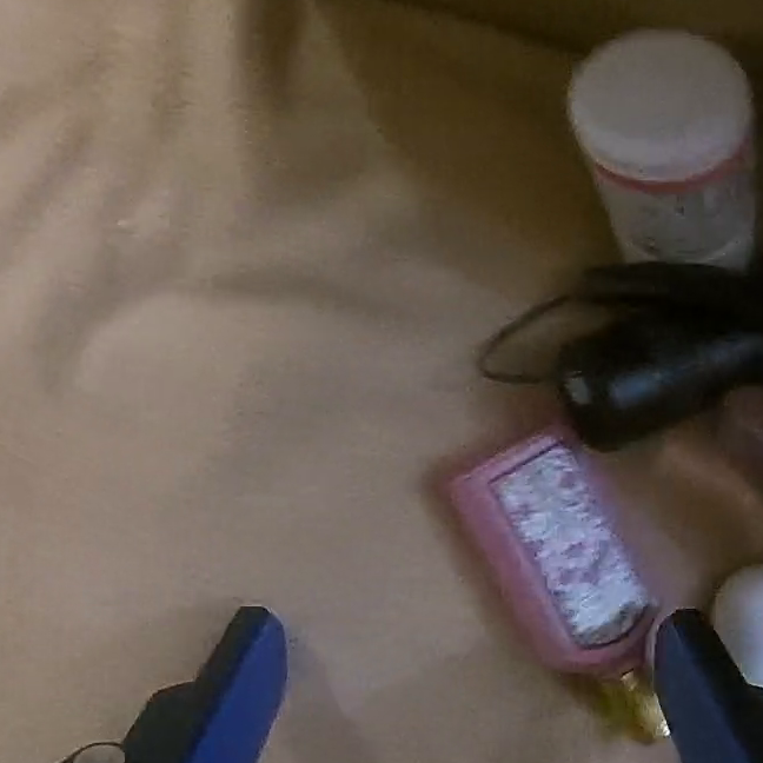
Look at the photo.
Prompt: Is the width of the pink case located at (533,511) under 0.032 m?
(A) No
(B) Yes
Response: B

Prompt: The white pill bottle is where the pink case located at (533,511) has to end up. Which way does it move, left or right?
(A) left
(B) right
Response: B

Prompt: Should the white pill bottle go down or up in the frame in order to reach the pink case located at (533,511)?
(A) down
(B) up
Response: A

